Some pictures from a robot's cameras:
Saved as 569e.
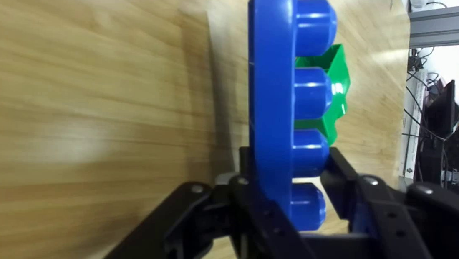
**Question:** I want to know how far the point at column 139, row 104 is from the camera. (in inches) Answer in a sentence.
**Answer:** It's about 4.8 inches away.

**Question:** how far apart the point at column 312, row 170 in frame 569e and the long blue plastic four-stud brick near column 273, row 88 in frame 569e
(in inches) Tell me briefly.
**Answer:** approx 1.9 inches

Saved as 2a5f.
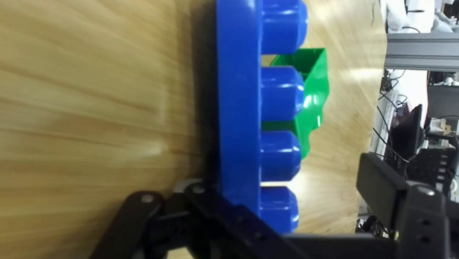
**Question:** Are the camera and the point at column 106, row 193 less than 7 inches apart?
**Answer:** Yes.

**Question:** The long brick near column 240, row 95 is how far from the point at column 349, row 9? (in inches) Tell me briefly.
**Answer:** Somewhere around 11.7 inches.

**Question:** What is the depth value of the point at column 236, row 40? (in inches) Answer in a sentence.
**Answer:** Its depth is about 4.5 inches.

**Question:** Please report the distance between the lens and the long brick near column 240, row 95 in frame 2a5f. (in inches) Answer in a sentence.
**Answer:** The depth is 4.8 inches.

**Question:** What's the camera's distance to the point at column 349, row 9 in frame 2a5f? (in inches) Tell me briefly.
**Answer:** Approximately 13.9 inches.

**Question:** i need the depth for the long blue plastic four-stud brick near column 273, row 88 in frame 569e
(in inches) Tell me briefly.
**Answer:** Approximately 5.3 inches.

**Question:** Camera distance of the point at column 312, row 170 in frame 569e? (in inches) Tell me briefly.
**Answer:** About 6.0 inches from the camera.

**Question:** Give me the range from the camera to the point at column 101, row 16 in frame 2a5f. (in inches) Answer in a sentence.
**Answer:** The point at column 101, row 16 in frame 2a5f sits about 3.8 inches away.

